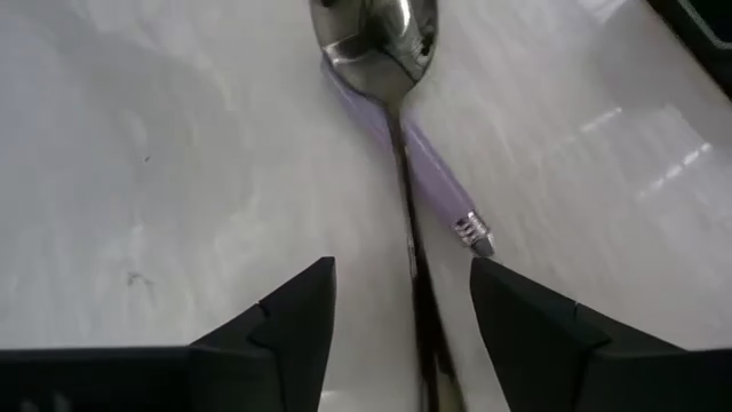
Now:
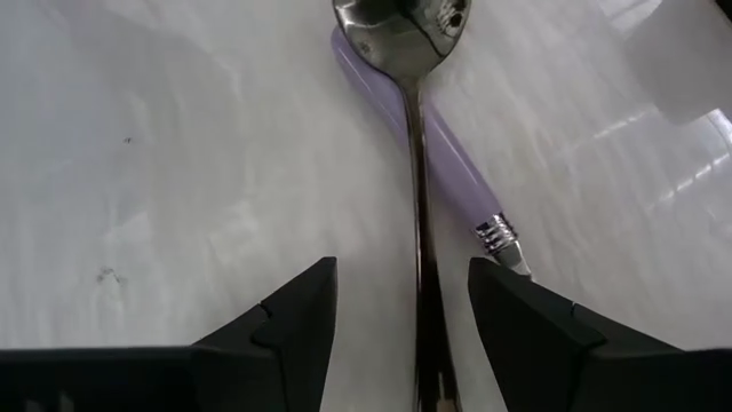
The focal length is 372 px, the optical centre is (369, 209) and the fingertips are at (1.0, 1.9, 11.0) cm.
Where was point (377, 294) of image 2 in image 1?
[374, 287]
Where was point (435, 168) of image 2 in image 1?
[417, 175]
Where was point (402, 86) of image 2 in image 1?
[383, 107]
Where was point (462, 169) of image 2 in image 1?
[439, 174]
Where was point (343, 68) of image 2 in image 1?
[332, 89]
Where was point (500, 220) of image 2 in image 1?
[474, 216]
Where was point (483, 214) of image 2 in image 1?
[459, 212]
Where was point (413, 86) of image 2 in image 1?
[393, 106]
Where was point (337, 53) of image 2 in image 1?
[327, 76]
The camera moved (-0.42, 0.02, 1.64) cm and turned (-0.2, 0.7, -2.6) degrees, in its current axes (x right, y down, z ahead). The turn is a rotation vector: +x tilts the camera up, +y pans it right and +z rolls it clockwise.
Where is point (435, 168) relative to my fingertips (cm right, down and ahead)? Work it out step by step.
Same point in image 1: (417, 175)
Lens distortion: small
Without the rotation = (417, 175) rotated by (0.2, -0.7, 2.6) degrees = (414, 176)
Parallax in x = 414 - 435 = -21 px
Pixels from centre = 414 - 369 = 45 px
Depth = (focal length * move right - pixels from centre * move ahead) / parallax = (372 * (-0.42) - 45 * 1.64) / (-21) = (-156.24 - 73.8) / (-21) = -230.04 / (-21) = 11.0 cm
Right of the camera = (x - centre x) * depth / focal length = (435 - 369) * 11.0 / 372 = 2.0 cm
Down from the camera = (y - centre y) * depth / focal length = (168 - 209) * 11.0 / 372 = -1.2 cm
Offset = (right, down, depth) - fingertips = (2.0, -1.2, 11.0) - (1.0, 1.9, 11.0) = (1.0, -3.1, 0.0) cm
Between the fingers? no
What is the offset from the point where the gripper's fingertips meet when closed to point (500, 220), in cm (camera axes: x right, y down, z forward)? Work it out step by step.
Same point in image 1: (474, 216)
Lens distortion: small
Without the rotation = (474, 216) rotated by (0.2, -0.7, 2.6) degrees = (469, 219)
Parallax in x = 469 - 500 = -31 px
Pixels from centre = 469 - 369 = 100 px
Depth = (focal length * move right - pixels from centre * move ahead) / parallax = (372 * (-0.42) - 100 * 1.64) / (-31) = (-156.24 - 164) / (-31) = -320.24 / (-31) = 10.3 cm
Right of the camera = (x - centre x) * depth / focal length = (500 - 369) * 10.3 / 372 = 3.6 cm
Down from the camera = (y - centre y) * depth / focal length = (220 - 209) * 10.3 / 372 = 0.3 cm
Offset = (right, down, depth) - fingertips = (3.6, 0.3, 10.3) - (1.0, 1.9, 11.0) = (2.6, -1.6, -0.7) cm
Between the fingers? maybe
